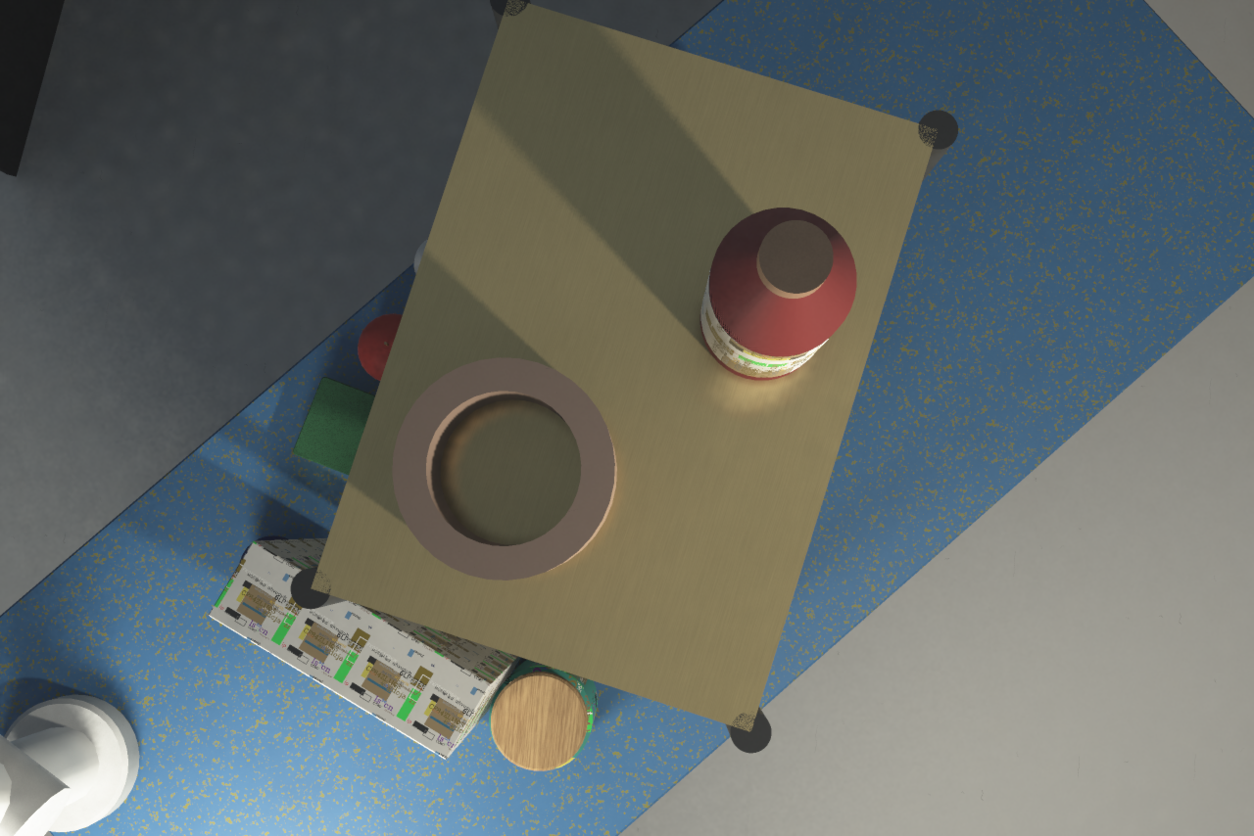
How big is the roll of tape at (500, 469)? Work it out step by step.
True span: about 10.8 cm
Edge pixels: (404, 518), (603, 419)
Span in pixels = sqrt((603 - 404)^2 + (518 - 419)^2) = 222 px
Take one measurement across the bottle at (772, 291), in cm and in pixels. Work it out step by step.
True span: about 6.3 cm
Edge pixels: (722, 241), (824, 343)
Span in pixels = sqrt((824 - 722)^2 + (343 - 241)^2) = 144 px
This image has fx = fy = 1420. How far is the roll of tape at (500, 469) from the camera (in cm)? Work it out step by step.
Distance = focal length * true span / span in pixels = 1420 * 10.8 / 222 = 69.1 cm
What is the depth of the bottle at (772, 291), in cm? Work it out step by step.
Distance = focal length * true span / span in pixels = 1420 * 6.3 / 144 = 62.1 cm
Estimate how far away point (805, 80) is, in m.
1.295
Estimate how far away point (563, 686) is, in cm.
111.2
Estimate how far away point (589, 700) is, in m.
1.134
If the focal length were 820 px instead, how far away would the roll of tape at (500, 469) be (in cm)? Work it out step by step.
Distance = focal length * true span / span in pixels = 820 * 10.8 / 222 = 39.9 cm
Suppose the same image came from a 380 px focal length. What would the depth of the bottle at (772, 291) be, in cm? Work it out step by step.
Distance = focal length * true span / span in pixels = 380 * 6.3 / 144 = 16.6 cm
